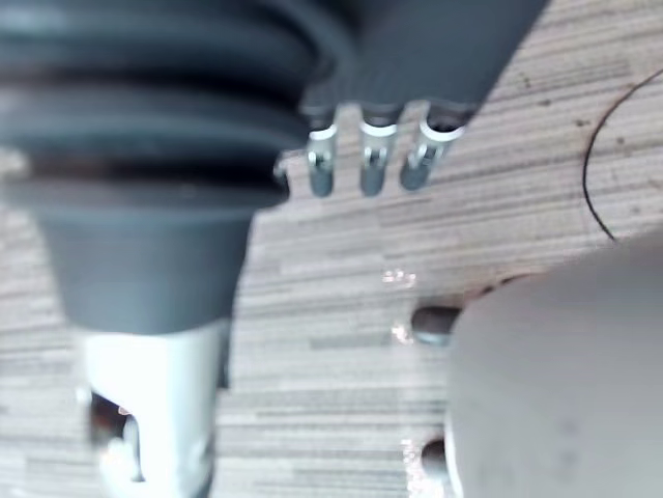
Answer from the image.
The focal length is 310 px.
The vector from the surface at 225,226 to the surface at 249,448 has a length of 26.7in.
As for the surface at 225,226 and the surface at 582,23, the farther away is the surface at 582,23.
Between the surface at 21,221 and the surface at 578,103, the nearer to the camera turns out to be the surface at 578,103.
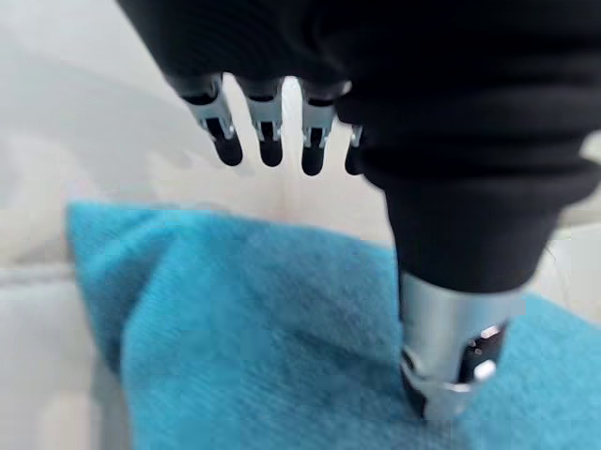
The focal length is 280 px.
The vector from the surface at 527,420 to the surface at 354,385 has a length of 2.3in.
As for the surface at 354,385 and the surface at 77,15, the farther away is the surface at 77,15.
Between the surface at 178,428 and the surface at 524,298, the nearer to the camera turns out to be the surface at 178,428.
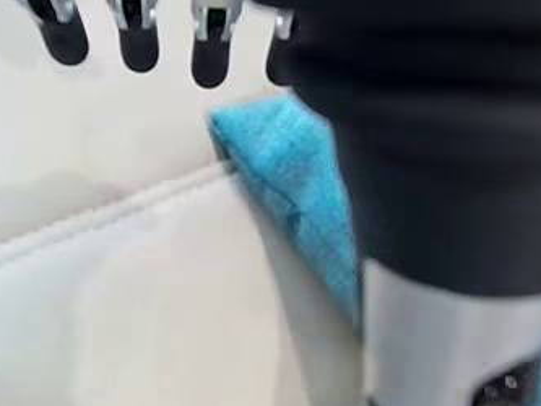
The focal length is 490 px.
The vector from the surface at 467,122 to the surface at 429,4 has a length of 0.4in.
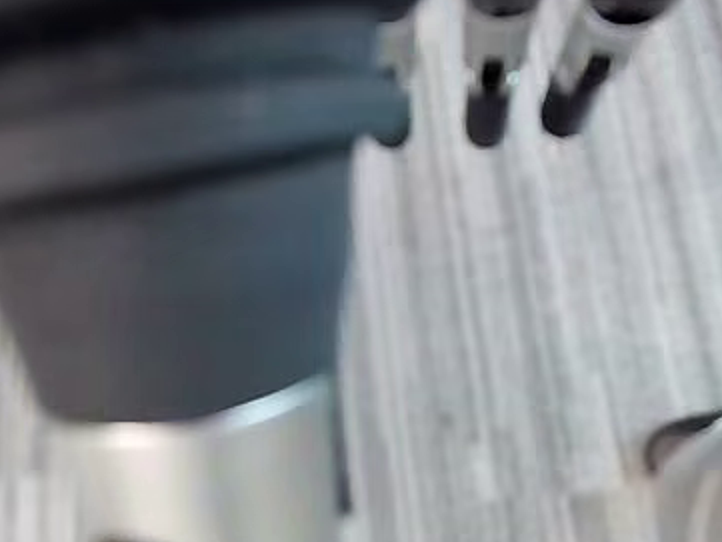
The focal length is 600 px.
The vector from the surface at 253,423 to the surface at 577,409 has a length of 21.8in.
